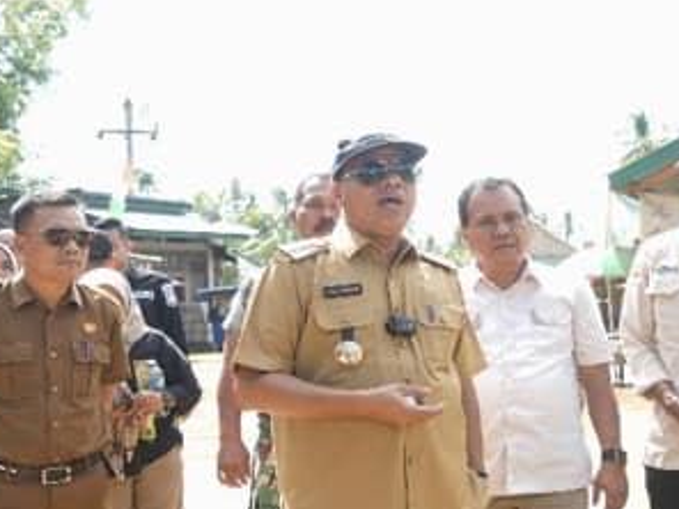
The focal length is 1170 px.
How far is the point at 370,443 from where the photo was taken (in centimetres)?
321

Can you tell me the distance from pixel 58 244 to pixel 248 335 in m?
1.31

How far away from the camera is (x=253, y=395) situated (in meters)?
3.23

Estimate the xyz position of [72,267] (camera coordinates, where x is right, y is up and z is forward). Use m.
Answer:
(-0.97, -0.05, 4.34)

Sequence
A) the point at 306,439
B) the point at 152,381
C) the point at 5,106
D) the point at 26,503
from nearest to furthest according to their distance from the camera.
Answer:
the point at 306,439, the point at 26,503, the point at 152,381, the point at 5,106

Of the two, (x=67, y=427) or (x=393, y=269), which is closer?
(x=393, y=269)

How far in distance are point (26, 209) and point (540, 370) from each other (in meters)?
1.96

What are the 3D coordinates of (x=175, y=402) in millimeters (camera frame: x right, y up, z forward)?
(-775, -707, 5578)

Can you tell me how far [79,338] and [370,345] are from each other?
149 cm

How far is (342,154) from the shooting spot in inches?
133

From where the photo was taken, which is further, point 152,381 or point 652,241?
point 152,381

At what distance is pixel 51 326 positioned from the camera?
431 cm

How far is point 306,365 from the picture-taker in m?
3.32

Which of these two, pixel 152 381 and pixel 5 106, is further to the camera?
pixel 5 106

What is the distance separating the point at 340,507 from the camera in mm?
3190

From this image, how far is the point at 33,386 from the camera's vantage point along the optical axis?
4.25m

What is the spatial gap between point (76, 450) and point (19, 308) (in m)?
0.55

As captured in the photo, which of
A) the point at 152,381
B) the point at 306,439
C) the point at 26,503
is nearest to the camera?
the point at 306,439

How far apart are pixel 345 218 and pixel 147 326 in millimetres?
2656

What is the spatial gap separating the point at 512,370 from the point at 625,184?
39.9 feet

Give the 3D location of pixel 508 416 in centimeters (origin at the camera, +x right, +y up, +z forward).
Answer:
(63, -60, 425)

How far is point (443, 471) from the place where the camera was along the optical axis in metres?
3.26

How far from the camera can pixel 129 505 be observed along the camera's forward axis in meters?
5.88
